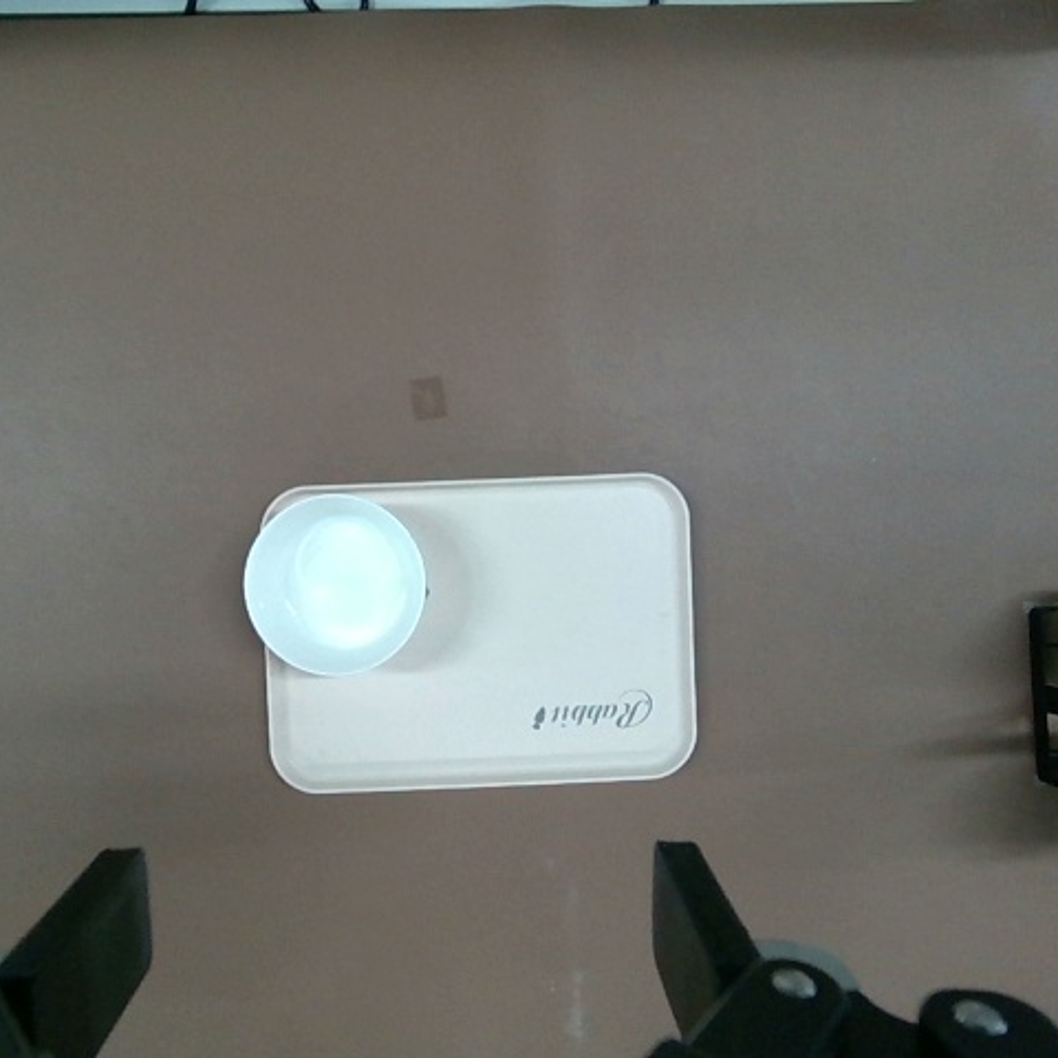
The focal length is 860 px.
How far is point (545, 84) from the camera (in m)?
0.614
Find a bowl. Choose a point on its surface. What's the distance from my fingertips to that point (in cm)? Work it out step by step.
Where the fingertips would meet: pixel (405, 861), depth: about 16.4 cm
Bowl: pixel (336, 578), depth: about 59.7 cm
Forward = object depth - fingertip depth = 59.7 - 16.4 = 43.3 cm
Right of the fingertips: about -7.5 cm
Down from the fingertips: about -3.4 cm
Distance = sqrt(forward^2 + right^2 + down^2) = sqrt(43.3^2 + (-7.5)^2 + (-3.4)^2) = 44.1 cm
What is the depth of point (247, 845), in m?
0.615
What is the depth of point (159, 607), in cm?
61.4
